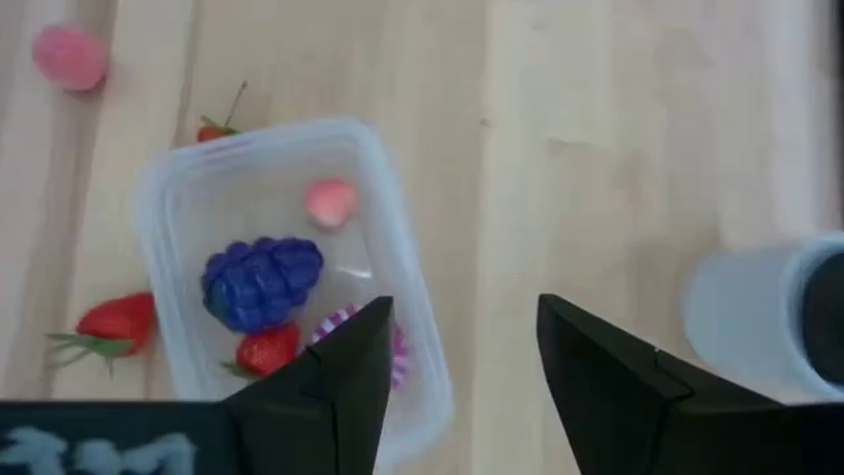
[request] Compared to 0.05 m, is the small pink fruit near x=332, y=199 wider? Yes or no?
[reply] No
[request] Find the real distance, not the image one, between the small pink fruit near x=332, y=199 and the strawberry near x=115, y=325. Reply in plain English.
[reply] About 0.125 m apart.
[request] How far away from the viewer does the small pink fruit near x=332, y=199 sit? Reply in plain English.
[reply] The small pink fruit near x=332, y=199 sits about 0.238 m away.
